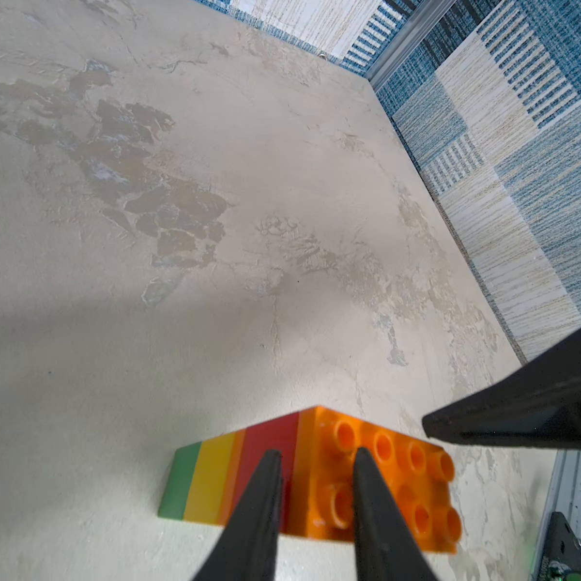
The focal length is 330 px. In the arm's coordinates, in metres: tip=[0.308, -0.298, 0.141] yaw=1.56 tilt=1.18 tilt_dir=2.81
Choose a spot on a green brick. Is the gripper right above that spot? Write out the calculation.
Green brick: at (187, 470)
Where the gripper would land: (319, 466)
Gap right in the image ≈ -0.007 m
Gap up in the image ≈ 0.007 m
Image right, in the arm's axes = (cos(yaw), sin(yaw)) = (cos(1.56), sin(1.56)) = (0.011, 1.000)
Image up, in the arm's axes = (-sin(yaw), cos(yaw)) = (-1.000, 0.011)
Move = gap right · image right + gap up · image up = -0.007 · (0.011, 1.000) + 0.007 · (-1.000, 0.011) = (-0.007, -0.007) m
New position = tip + move = (0.308, -0.298) + (-0.007, -0.007) = (0.301, -0.305) m
Length of the move = √((-0.007)² + (-0.007)²) = 0.010 m
Lined up (within 0.02 m)? 0.010 < 0.02, so yes
